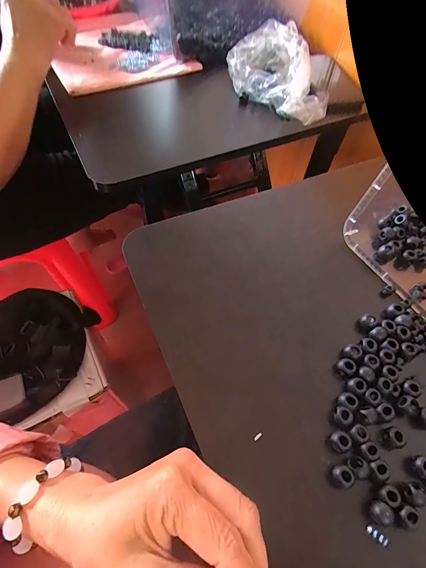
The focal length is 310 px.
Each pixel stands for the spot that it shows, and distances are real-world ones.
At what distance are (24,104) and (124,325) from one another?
762mm

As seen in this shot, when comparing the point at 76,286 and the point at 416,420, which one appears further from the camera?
the point at 76,286

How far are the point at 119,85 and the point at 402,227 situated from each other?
20.16 inches

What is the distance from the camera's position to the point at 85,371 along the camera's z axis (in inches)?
22.46

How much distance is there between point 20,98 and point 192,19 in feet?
1.186

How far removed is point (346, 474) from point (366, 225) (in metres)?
0.261

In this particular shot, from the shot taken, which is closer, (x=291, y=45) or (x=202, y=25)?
(x=291, y=45)

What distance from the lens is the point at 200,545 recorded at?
5.97 inches

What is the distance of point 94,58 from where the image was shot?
0.571m

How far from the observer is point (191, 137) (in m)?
0.578

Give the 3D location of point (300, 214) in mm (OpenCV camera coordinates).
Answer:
(110, -87, 396)

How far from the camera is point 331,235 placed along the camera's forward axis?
384mm

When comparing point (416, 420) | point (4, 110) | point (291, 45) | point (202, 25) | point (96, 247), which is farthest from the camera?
point (96, 247)

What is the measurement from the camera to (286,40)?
508 mm

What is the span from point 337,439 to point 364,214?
0.815ft

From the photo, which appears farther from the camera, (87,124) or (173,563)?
(87,124)

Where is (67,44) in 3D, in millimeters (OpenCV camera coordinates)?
(-245, -403, 529)

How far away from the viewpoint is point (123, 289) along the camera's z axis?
1.276 m

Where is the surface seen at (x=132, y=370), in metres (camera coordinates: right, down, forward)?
(-0.282, 0.304, 1.103)

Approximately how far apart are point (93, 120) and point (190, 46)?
22.6cm

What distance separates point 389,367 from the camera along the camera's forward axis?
278mm

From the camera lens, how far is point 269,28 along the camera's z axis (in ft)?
1.686

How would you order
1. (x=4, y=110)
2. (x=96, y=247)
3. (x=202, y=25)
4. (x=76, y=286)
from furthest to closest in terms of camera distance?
(x=96, y=247) > (x=76, y=286) > (x=202, y=25) > (x=4, y=110)
